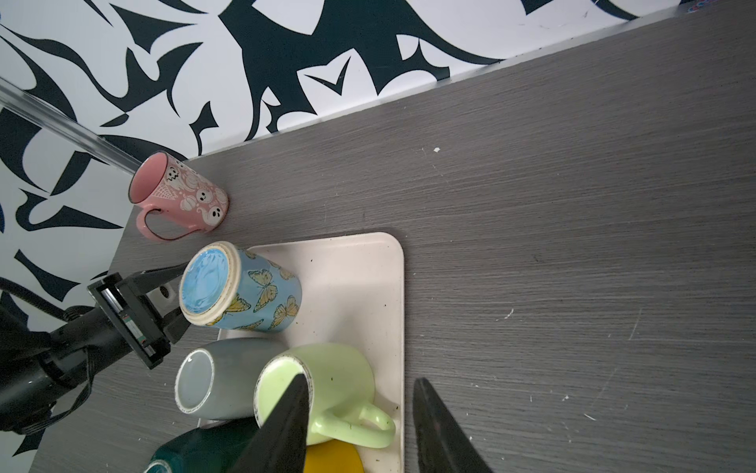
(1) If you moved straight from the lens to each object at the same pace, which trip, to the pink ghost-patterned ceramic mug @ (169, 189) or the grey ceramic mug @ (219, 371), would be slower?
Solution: the pink ghost-patterned ceramic mug
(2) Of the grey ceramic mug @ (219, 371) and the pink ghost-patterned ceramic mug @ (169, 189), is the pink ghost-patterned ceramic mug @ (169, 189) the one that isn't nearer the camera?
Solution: yes
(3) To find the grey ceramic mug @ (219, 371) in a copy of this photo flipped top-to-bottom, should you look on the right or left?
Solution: left
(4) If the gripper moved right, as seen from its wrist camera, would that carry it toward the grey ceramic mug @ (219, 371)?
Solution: no
